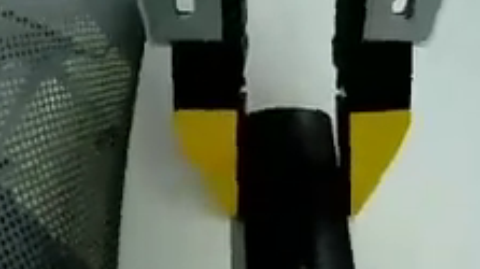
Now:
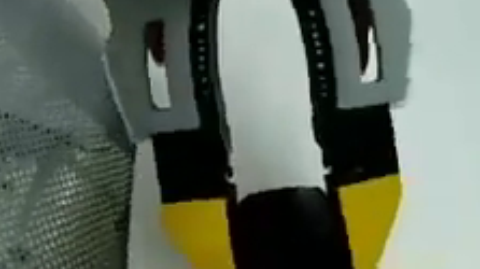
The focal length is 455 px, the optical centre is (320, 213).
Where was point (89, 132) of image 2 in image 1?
[94, 43]
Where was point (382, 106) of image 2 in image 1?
[405, 43]
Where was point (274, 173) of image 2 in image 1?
[282, 96]
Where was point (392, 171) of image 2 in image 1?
[404, 105]
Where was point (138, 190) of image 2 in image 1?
[145, 98]
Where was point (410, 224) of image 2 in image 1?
[410, 165]
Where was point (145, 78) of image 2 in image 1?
out of view
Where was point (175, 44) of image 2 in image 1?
out of view
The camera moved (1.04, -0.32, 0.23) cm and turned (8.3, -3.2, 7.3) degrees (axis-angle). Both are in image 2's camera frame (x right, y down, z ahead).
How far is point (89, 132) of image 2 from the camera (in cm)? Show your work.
In image 1: (94, 43)
Lens distortion: too large to triangulate
Estimated depth ≈ 21.7 cm
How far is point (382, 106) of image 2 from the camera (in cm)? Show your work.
In image 1: (405, 43)
Lens distortion: too large to triangulate
Estimated depth ≈ 13.5 cm
